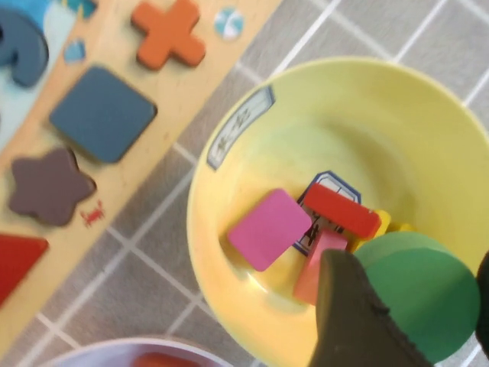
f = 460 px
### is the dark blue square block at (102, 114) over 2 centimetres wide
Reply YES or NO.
YES

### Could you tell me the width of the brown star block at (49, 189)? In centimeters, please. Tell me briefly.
The brown star block at (49, 189): about 3.2 centimetres.

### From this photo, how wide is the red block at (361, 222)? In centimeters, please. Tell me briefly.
About 1.1 centimetres.

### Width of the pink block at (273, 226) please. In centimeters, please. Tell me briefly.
Close to 2.2 centimetres.

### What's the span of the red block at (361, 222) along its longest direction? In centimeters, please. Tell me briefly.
Roughly 3.4 centimetres at its longest.

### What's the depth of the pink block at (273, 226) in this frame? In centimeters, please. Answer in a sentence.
It's roughly 20.0 centimetres from the lens.

